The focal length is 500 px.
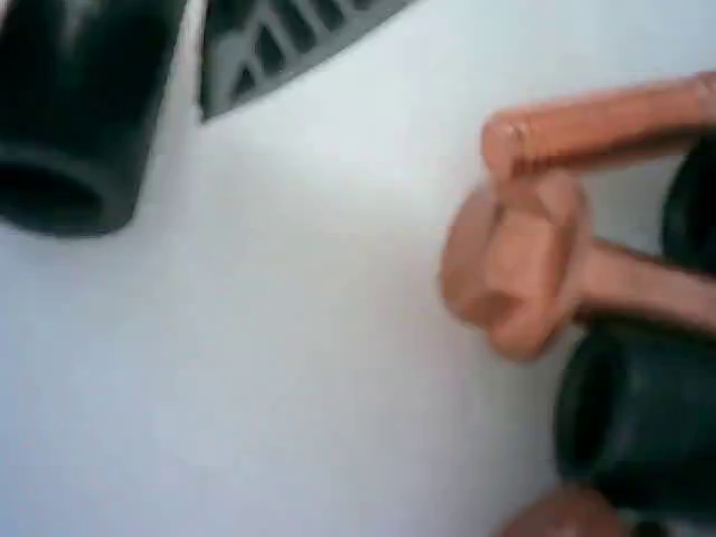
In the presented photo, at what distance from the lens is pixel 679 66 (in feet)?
0.418

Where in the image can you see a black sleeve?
(67, 124)

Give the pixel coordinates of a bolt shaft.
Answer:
[604, 124]
